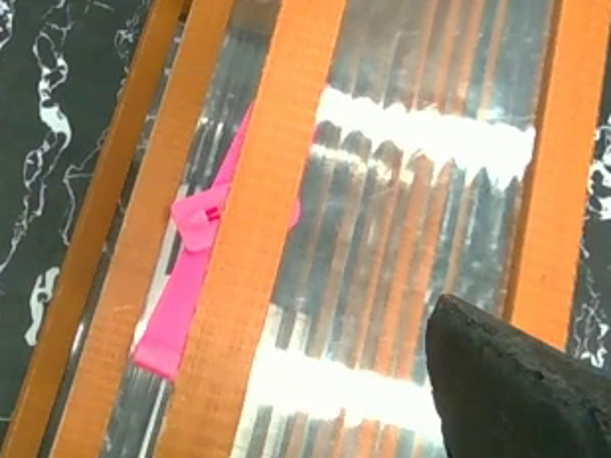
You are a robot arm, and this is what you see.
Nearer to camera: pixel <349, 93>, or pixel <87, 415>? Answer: pixel <349, 93>
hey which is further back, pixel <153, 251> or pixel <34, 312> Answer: pixel <34, 312>
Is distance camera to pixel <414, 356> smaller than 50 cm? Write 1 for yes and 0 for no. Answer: 1
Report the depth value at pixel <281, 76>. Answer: around 24 cm
